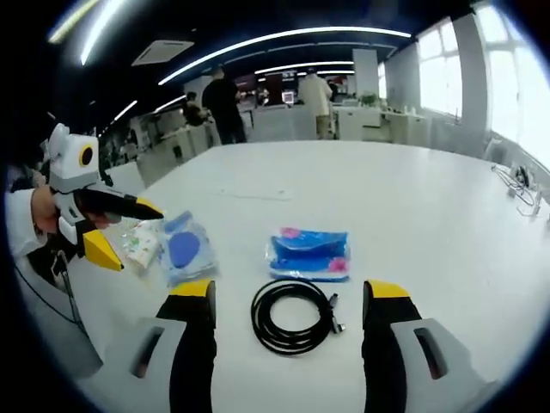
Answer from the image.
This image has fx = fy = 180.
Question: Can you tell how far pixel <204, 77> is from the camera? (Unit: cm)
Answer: 403.8 cm.

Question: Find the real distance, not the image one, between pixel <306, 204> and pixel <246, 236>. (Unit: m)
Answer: 0.163 m.

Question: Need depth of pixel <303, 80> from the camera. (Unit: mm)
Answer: 2231 mm.

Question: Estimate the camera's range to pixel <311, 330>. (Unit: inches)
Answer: 7.1 in.

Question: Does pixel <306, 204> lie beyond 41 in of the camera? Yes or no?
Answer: No.

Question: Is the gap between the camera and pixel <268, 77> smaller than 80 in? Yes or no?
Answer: No.

